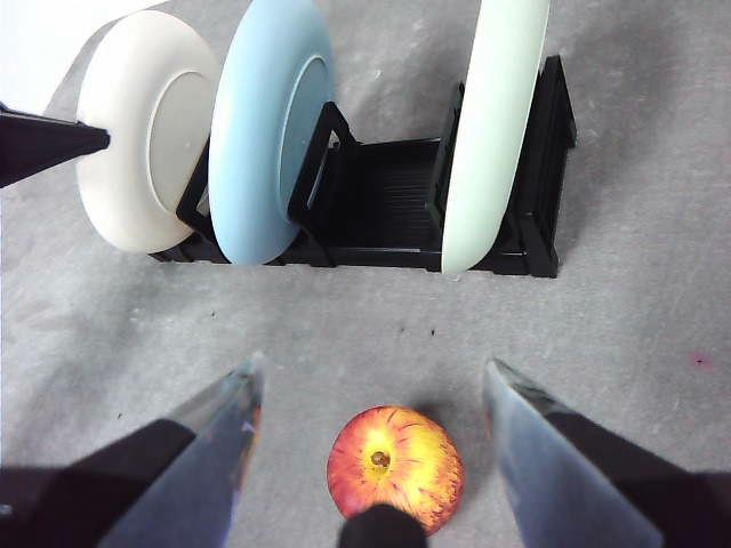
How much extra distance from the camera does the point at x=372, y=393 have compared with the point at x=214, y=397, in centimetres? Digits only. 26.1
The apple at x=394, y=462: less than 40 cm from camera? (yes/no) Yes.
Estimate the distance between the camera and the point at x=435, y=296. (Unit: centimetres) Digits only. 37.7
